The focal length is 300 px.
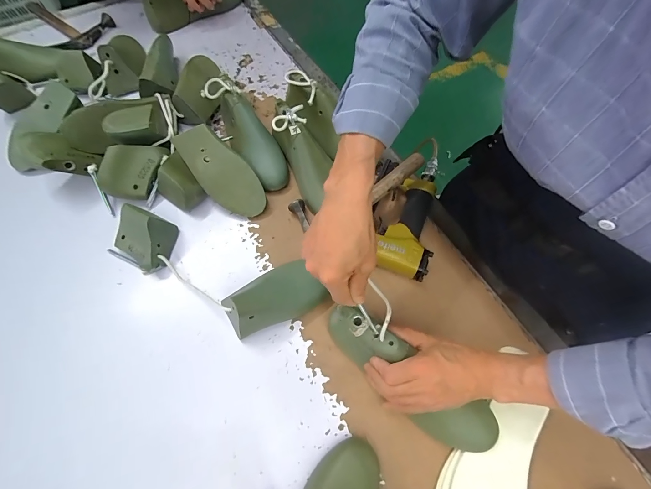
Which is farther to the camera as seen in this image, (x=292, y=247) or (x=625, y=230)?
(x=292, y=247)

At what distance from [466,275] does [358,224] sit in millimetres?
279

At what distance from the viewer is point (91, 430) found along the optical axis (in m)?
0.45

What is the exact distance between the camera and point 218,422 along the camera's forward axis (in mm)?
401

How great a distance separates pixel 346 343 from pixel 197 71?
1.947 ft

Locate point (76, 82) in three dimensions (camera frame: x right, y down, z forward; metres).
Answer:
(-0.515, -0.335, 0.618)

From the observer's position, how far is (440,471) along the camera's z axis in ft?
1.24

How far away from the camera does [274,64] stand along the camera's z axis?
694 mm

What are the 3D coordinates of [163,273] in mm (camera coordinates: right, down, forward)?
(-262, 48, 485)

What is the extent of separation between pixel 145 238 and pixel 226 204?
0.13 meters

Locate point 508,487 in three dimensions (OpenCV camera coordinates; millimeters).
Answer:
(222, 296, 365)

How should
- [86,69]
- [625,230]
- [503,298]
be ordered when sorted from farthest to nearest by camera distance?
[86,69], [503,298], [625,230]

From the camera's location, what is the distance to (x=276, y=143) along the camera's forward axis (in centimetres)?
53.0

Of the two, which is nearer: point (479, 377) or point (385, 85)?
point (385, 85)

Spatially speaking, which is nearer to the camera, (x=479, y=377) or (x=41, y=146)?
(x=479, y=377)

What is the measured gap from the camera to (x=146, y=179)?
0.52m

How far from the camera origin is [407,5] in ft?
0.92

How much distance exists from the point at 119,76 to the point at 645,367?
0.90m

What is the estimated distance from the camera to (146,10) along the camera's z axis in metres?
0.69

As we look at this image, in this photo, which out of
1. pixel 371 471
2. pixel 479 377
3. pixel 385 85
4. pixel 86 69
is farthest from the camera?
pixel 86 69

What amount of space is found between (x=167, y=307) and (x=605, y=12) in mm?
559

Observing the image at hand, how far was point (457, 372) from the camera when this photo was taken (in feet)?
1.09

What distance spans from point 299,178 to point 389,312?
0.932 feet
